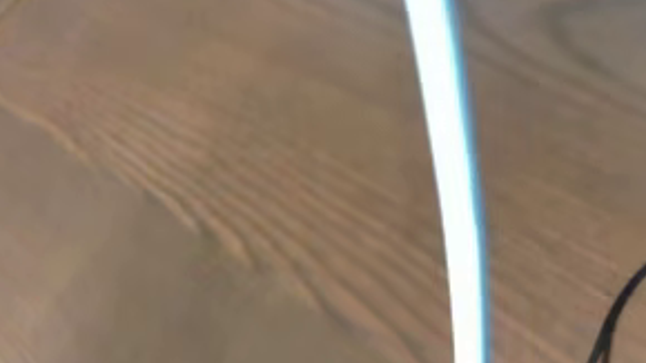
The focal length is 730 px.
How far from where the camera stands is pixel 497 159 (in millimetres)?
445

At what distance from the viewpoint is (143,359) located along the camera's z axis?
513mm

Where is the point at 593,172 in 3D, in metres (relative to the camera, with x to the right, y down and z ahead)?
(0.157, -0.006, 0.404)

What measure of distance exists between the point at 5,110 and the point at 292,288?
1.392ft

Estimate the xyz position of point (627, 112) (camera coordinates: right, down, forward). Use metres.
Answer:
(0.180, -0.042, 0.413)

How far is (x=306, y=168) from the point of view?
1.720 ft

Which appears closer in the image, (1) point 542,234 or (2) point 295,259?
(1) point 542,234

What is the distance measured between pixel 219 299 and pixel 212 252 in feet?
0.130

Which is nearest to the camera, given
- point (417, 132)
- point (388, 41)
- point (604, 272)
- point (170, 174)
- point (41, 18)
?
point (604, 272)

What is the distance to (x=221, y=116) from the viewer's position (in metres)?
0.599

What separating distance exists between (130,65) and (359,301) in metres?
0.362

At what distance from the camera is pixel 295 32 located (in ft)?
1.993

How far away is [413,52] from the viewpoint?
0.527 m

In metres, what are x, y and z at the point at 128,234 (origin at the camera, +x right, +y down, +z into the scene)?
(-0.145, 0.043, 0.587)

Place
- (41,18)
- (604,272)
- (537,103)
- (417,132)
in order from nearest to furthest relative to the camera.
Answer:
(604,272), (537,103), (417,132), (41,18)

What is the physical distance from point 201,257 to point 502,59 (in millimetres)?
251

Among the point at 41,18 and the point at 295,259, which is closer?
the point at 295,259

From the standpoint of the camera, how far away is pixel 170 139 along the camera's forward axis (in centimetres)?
61.9

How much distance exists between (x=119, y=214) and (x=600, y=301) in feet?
1.268

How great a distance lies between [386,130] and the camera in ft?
1.651

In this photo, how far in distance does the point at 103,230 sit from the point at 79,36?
25.0 centimetres

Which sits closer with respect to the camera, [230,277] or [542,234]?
[542,234]

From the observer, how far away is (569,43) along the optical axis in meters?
0.461
